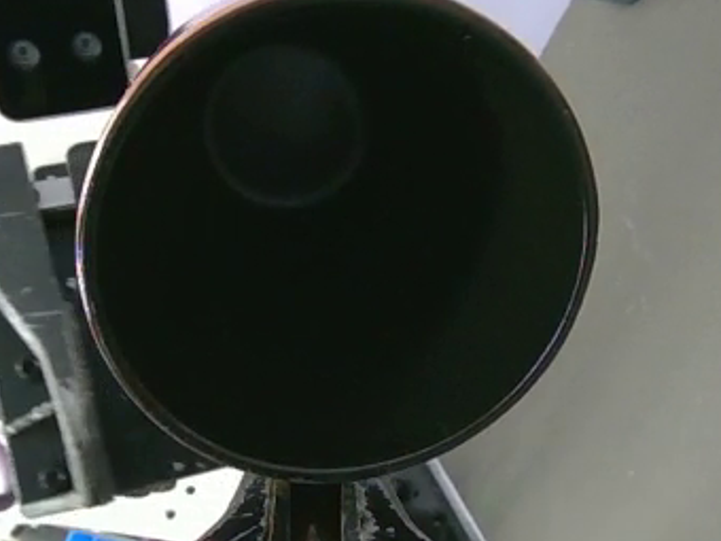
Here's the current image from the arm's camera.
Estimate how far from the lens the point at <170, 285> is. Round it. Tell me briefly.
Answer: The estimated depth of the point at <170, 285> from the camera is 13 cm.
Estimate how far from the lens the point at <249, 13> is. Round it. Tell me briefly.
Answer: The estimated depth of the point at <249, 13> from the camera is 10 cm.
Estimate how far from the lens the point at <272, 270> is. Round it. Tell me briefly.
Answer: The estimated depth of the point at <272, 270> from the camera is 16 cm.
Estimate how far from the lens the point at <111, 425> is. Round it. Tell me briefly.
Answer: The estimated depth of the point at <111, 425> from the camera is 22 cm.
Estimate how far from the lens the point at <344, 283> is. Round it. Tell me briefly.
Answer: The estimated depth of the point at <344, 283> from the camera is 15 cm.
